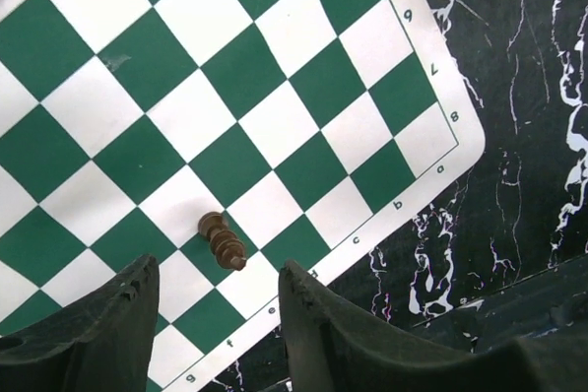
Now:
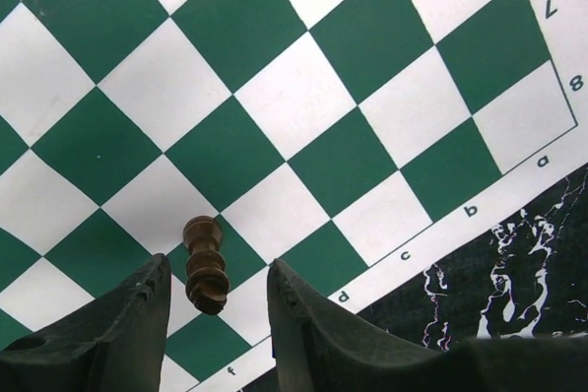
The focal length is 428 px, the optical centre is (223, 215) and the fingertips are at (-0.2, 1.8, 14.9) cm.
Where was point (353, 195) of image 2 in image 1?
[318, 194]
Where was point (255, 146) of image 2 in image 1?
[252, 158]
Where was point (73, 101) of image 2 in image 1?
[126, 125]
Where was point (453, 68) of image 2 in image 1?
[379, 105]
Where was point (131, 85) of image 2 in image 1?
[169, 113]
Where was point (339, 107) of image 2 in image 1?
[308, 131]
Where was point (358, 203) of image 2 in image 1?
[322, 200]
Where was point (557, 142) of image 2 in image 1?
[448, 155]
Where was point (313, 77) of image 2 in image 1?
[291, 110]
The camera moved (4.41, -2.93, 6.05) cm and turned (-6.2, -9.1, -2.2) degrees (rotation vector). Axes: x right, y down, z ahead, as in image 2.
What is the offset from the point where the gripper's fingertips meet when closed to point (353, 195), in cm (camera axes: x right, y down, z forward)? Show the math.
In image 1: (318, 194)
Lens distortion: small
Without the rotation = (318, 194) rotated by (6.2, 9.1, 2.2) degrees = (396, 150)
Disparity in y = 150 - 195 = -45 px
Pixels from centre = 150 - 215 = -65 px
Depth = (focal length × move down - pixels from centre × move ahead) / disparity = (428 × (-2.93) - (-65) × 6.05) / (-45) = (-1254.04 - (-393.25)) / (-45) = -860.79 / (-45) = 19.1 cm
Right of the camera = (x - centre x) × depth / focal length = (353 - 223) × 19.1 / 428 = 5.8 cm
Down from the camera = (y - centre y) × depth / focal length = (195 - 215) × 19.1 / 428 = -0.9 cm
From the fingertips = (right, down, depth) - fingertips = (5.8, -0.9, 19.1) - (-0.2, 1.8, 14.9) = (6.0, -2.7, 4.2) cm
Between the fingers? no
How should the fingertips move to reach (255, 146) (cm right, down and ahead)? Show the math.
In image 1: (252, 158)
Lens distortion: small
Without the rotation = (252, 158) rotated by (6.2, 9.1, 2.2) degrees = (326, 110)
Disparity in x = 326 - 255 = 71 px
Pixels from centre = 326 - 223 = 103 px
Depth = (focal length × move right - pixels from centre × move ahead) / disparity = (428 × 4.41 - 103 × 6.05) / 71 = (1887.48 - 623.15) / 71 = 1264.33 / 71 = 17.8 cm
Right of the camera = (x - centre x) × depth / focal length = (255 - 223) × 17.8 / 428 = 1.3 cm
Down from the camera = (y - centre y) × depth / focal length = (146 - 215) × 17.8 / 428 = -2.9 cm
From the fingertips = (right, down, depth) - fingertips = (1.3, -2.9, 17.8) - (-0.2, 1.8, 14.9) = (1.5, -4.7, 2.9) cm
Between the fingers? no
